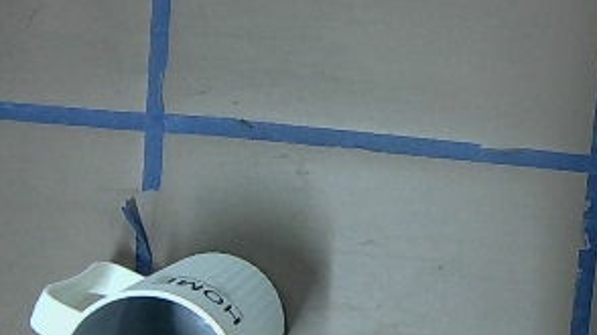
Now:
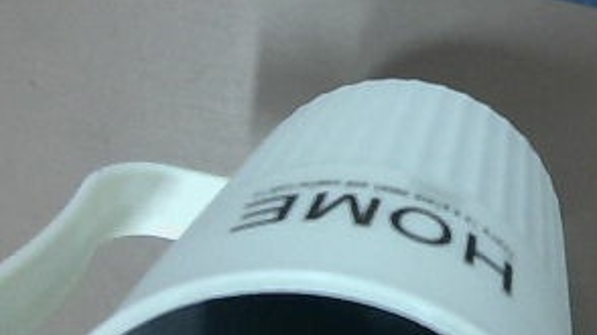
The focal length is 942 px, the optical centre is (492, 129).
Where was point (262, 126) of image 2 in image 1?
[327, 240]
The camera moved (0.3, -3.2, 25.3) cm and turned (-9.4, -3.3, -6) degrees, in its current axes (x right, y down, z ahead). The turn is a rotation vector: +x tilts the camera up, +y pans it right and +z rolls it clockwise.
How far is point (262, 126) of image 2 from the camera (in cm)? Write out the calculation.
Same point in image 1: (327, 240)
Lens distortion: small
Corrected for the turn = (327, 240) rotated by (9.4, 3.3, 6) degrees = (381, 70)
Shift in x = 381 − 262 = 119 px
Pixels from centre = 381 − 492 = -111 px
Depth = (focal length × move right − pixels from centre × move ahead) ÷ shift = (942 × 0.3 − (-111) × 25.3) ÷ 119 = (282.6 − (-2808.3)) ÷ 119 = 3090.9 ÷ 119 = 26.0 cm
